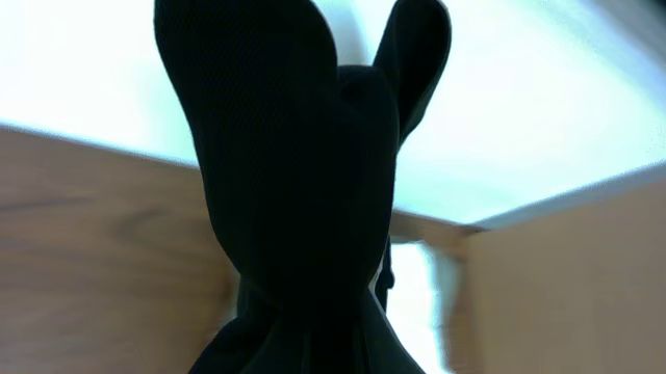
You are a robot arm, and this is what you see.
Q: Looking at this photo, what's the depth of point 514,259?
A: 0.541 m
Q: Tell me how far it is between point 122,275 and the t-shirt near 292,187.
A: 0.344 m
Q: What is the true 3D distance from point 416,352 to point 256,203?
A: 0.488 m
Q: Guess how far the t-shirt near 292,187 is from the lens.
A: 0.096 m
Q: Let me know the depth of point 250,219.
A: 0.098 m
Q: How far from the camera would you say point 481,246 is?
A: 0.593 m
Q: What's the distance from my viewpoint to point 416,352?
A: 0.493 m
Q: Check if point 256,203 is closer to camera than point 125,122. Answer yes or no.
A: Yes
